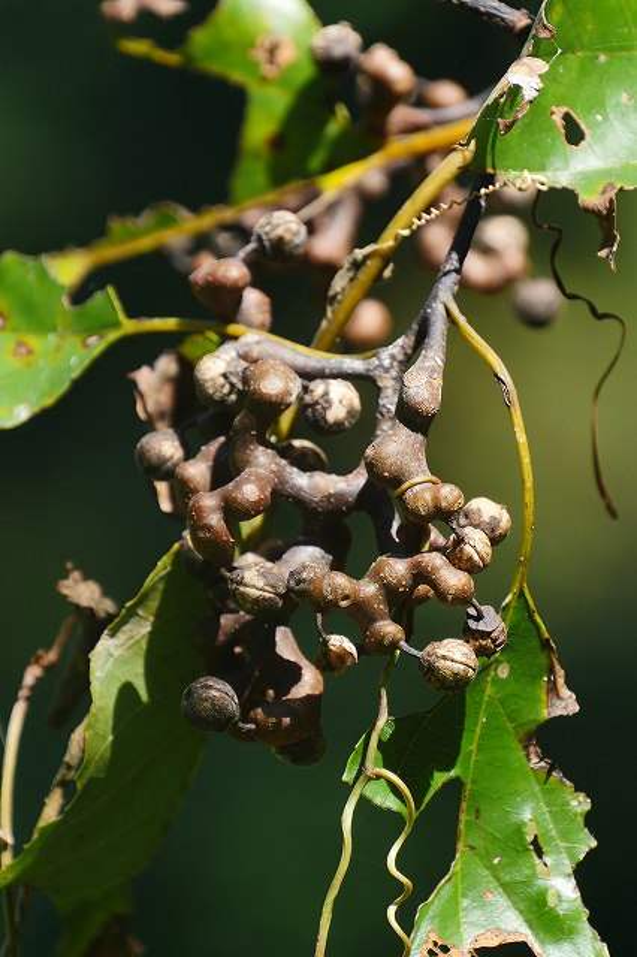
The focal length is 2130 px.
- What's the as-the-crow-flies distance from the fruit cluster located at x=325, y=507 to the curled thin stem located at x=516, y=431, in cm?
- 2.7 cm.
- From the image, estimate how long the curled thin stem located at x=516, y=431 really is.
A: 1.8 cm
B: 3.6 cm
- B
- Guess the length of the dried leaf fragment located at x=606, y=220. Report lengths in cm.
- 1.1 cm.
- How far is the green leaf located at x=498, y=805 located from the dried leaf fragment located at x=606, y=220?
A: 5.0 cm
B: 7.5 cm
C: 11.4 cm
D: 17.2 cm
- B
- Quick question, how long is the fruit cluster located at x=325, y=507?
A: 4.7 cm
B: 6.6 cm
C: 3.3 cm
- B
